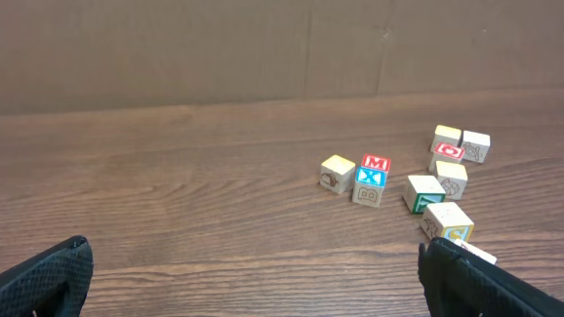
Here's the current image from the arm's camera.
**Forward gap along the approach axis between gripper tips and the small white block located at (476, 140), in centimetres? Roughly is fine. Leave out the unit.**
31

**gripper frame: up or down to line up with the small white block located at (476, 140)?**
down

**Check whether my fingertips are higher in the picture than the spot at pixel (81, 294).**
yes

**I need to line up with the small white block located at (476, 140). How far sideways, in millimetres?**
right 296

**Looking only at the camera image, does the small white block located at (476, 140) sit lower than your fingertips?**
no

